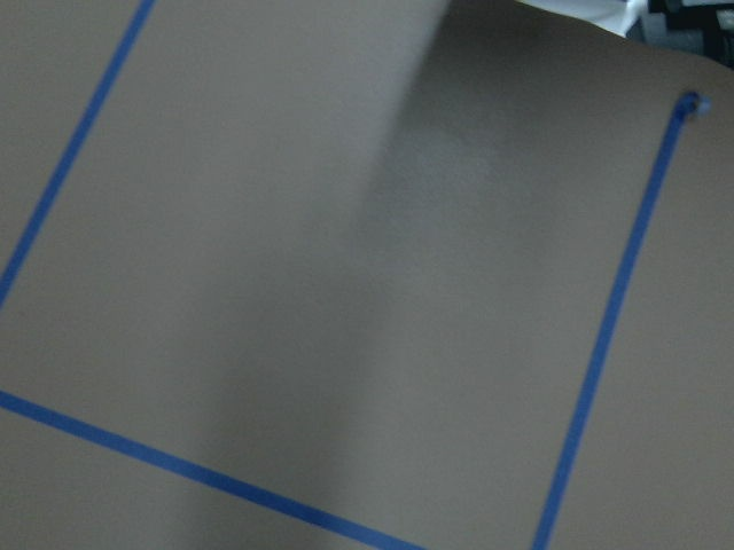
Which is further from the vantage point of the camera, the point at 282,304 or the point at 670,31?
the point at 670,31

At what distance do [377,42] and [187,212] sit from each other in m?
0.188

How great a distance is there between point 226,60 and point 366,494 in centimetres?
32.3

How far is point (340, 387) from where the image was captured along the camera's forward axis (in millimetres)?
359

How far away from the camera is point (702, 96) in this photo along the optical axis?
0.390 metres

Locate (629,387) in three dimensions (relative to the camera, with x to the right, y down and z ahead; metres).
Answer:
(0.178, 0.078, 0.363)

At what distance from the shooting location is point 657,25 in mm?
466

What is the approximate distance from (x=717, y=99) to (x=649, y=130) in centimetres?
5.9

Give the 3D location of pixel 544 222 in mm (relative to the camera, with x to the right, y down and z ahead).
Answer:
(125, -36, 378)

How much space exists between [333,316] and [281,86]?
174mm

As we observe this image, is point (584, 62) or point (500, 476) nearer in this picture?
point (500, 476)

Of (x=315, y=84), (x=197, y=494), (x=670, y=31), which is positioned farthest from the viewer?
(x=670, y=31)

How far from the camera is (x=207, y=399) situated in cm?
35.6

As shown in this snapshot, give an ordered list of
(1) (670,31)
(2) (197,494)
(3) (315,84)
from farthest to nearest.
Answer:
(1) (670,31)
(3) (315,84)
(2) (197,494)

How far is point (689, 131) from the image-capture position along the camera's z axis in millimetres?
390

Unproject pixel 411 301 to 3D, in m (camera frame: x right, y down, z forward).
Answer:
(0.030, 0.020, 0.368)

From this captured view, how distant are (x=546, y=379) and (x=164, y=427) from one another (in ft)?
0.850

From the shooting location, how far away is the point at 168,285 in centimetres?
36.6

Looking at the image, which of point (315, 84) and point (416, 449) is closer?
point (416, 449)

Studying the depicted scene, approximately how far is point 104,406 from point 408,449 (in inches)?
8.06

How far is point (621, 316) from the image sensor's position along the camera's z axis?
1.211ft

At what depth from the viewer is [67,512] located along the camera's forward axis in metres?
0.343

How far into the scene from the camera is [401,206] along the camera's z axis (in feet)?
1.239
